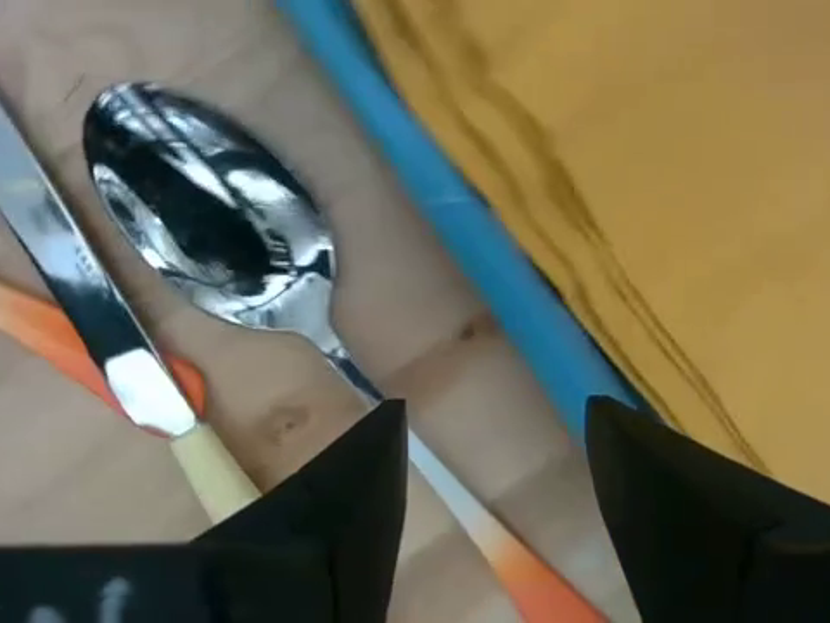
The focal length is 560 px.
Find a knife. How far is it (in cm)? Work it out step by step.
Pixel: (33, 210)
Edges: (56, 298), (103, 267)
Apparent size = √((103 − 56)² + (298 − 267)²) = 56 px
Physical size ≈ 1.6 cm
Distance from the camera = focal length × physical size ÷ apparent size = 560 × 1.6 ÷ 56 = 16.0 cm
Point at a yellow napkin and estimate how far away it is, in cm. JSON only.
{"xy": [721, 153], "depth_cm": 15.7}
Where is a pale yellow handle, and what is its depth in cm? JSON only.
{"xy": [222, 485], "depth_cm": 16.6}
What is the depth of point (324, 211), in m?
0.158
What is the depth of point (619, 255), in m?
0.160
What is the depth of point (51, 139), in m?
0.152
